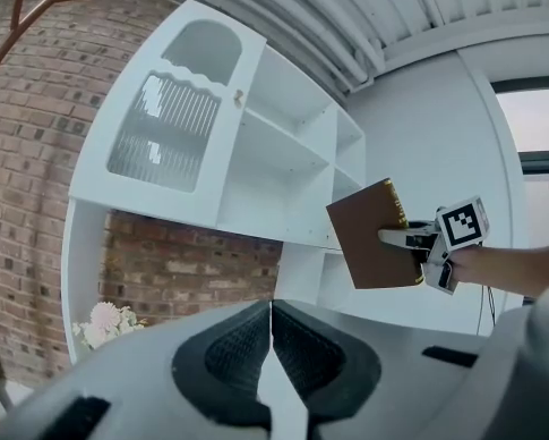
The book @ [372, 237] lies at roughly 34cm from the camera.
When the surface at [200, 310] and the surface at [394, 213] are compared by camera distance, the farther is the surface at [200, 310].
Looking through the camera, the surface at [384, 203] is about 31cm away.
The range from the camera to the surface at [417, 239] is 25cm.
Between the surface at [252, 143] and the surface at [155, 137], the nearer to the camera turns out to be the surface at [155, 137].
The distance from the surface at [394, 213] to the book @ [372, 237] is 7cm.
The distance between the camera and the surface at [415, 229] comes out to 26cm.
